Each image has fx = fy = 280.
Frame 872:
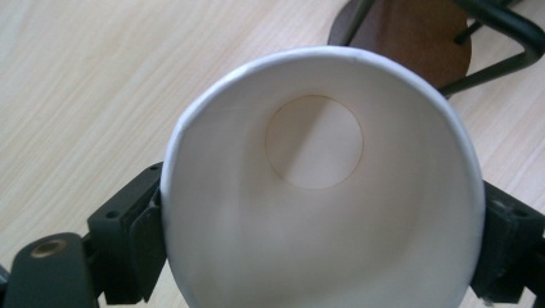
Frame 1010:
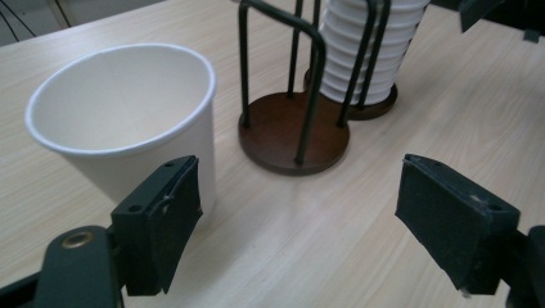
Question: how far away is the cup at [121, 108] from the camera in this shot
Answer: 174 millimetres

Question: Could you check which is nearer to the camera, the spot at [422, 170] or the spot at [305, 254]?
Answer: the spot at [422, 170]

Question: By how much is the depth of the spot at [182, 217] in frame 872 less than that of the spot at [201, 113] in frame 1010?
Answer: 51 millimetres

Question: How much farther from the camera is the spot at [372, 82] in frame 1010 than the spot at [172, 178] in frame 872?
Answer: 201 millimetres

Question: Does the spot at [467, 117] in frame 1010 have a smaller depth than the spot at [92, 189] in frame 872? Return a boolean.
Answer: false

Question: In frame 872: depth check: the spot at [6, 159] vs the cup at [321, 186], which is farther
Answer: the spot at [6, 159]

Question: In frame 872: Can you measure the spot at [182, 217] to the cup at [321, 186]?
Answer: 114 millimetres

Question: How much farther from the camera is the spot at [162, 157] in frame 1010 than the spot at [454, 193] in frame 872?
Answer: 42 millimetres

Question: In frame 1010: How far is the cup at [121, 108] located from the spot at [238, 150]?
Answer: 111 millimetres

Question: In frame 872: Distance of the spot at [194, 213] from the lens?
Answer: 87 millimetres

